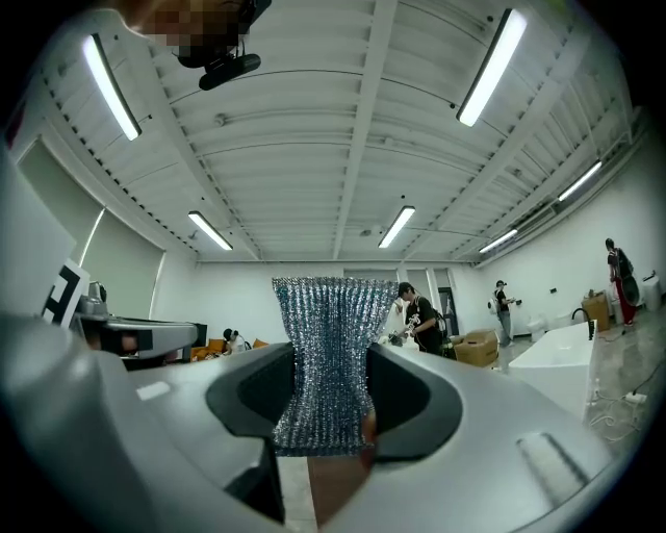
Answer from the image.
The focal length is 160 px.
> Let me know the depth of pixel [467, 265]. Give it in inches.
Depth: 169 in.
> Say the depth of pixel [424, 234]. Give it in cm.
The depth is 308 cm.
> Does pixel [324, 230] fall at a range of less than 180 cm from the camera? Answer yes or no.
no
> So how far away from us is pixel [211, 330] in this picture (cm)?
Roughly 300 cm from the viewpoint.
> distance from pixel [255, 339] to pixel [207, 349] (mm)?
My estimate is 1100 mm.
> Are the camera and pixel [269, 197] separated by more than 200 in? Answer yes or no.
no
